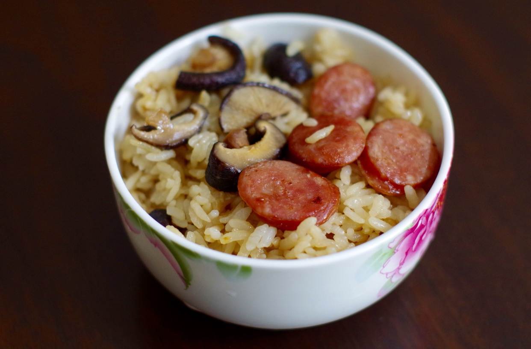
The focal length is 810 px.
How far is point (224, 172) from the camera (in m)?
0.261
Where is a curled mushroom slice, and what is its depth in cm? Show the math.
Pixel: (254, 104)
Edge pixels: (219, 112), (293, 96)
Size in pixels = sqrt((293 - 219)^2 + (112 - 96)^2) = 76 px
True size: about 2.7 cm
Distance from the camera = focal length * true size / size in pixels = 810 * 2.7 / 76 = 28.8 cm
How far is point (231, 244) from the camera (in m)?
0.257
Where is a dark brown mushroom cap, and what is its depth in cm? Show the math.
Pixel: (242, 156)
Edge pixels: (206, 179), (281, 131)
Size in pixels = sqrt((281 - 206)^2 + (179 - 131)^2) = 89 px
True size: about 2.9 cm
Distance from the camera = focal length * true size / size in pixels = 810 * 2.9 / 89 = 26.4 cm
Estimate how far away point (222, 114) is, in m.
0.285
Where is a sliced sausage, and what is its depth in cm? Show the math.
Pixel: (287, 193)
Edge pixels: (238, 182), (337, 204)
Size in pixels = sqrt((337 - 238)^2 + (204 - 182)^2) = 101 px
True size: about 3.3 cm
Distance from the camera = focal length * true size / size in pixels = 810 * 3.3 / 101 = 26.5 cm
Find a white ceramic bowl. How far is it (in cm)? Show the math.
Pixel: (285, 279)
Edge pixels: (192, 305), (418, 63)
Size in pixels = sqrt((418 - 192)^2 + (305 - 63)^2) = 331 px
True size: about 10.5 cm
Distance from the camera = focal length * true size / size in pixels = 810 * 10.5 / 331 = 25.7 cm
